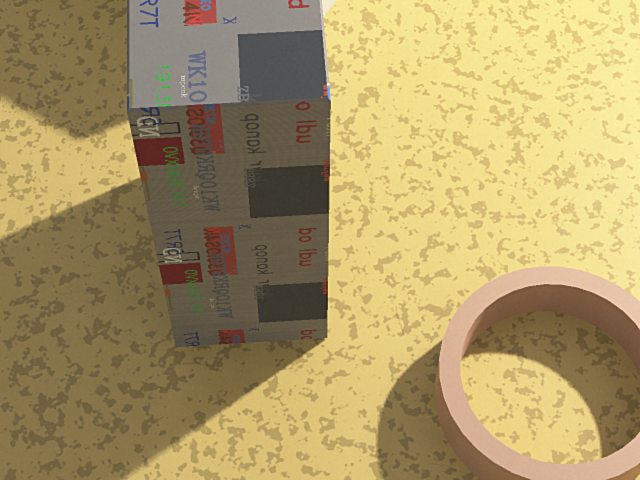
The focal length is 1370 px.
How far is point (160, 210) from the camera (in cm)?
46.6
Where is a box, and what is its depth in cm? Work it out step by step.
Position in the image: (234, 163)
Edges: (140, 173), (329, 173)
Apparent span = 329 - 140 = 189 px
Actual span ≈ 6.2 cm
Distance from the camera = focal length * actual span / apparent span = 1370 * 6.2 / 189 = 44.9 cm
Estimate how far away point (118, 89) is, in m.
0.624
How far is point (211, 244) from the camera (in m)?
0.488
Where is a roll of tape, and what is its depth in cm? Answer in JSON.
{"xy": [509, 302], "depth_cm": 55.4}
